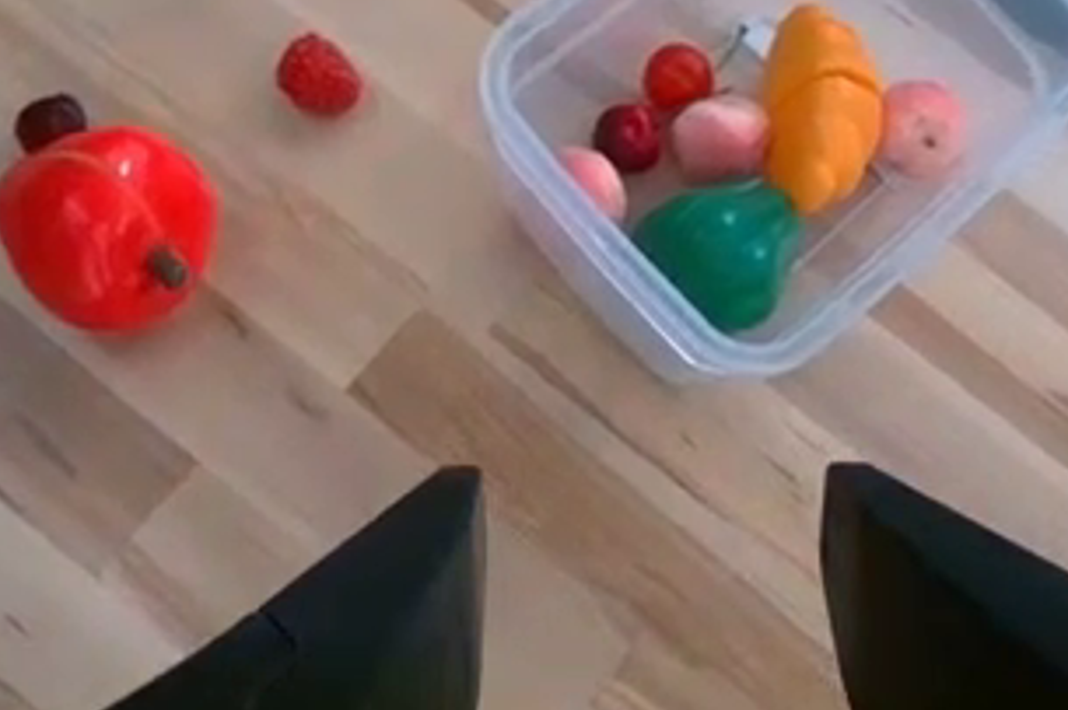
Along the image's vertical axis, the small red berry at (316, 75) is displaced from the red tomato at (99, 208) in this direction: up.
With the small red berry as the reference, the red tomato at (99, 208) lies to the left in the picture.
